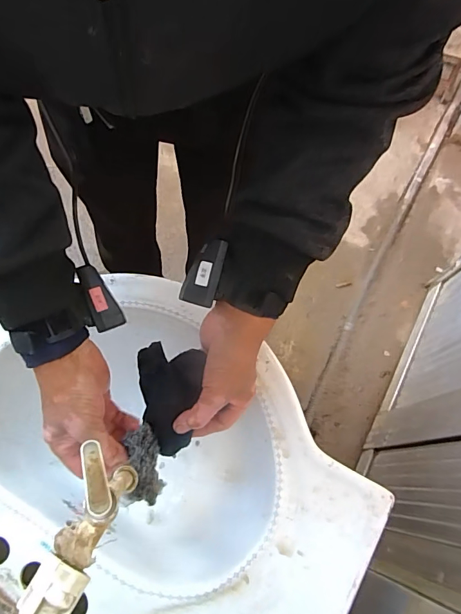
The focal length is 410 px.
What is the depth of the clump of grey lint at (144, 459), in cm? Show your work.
Opposite edges: (142, 422), (148, 505)
Real size ≈ 8.5 cm
Size in pixels = √((148 − 142)² + (505 − 422)²) = 83 px
Depth = focal length × real size ÷ size in pixels = 410 × 8.5 ÷ 83 = 42.0 cm
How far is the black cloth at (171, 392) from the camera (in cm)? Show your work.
Opposite edges: (187, 350), (171, 456)
Real size ≈ 12.5 cm
Size in pixels = √((187 − 171)² + (456 − 350)²) = 107 px
Depth = focal length × real size ÷ size in pixels = 410 × 12.5 ÷ 107 = 47.9 cm
